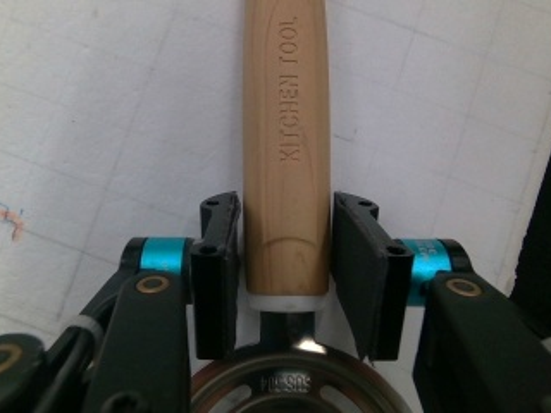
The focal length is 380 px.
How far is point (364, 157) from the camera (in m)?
0.113
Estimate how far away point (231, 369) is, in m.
0.082
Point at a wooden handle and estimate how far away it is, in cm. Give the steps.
Position in the image: (286, 147)
Endpoints: (243, 155), (329, 155)
Span in the image = 329 - 243 = 86 px
Real span ≈ 2.0 cm
Distance = focal length × real span / span in the image = 380 × 2.0 / 86 = 8.8 cm
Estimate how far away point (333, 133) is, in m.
0.113
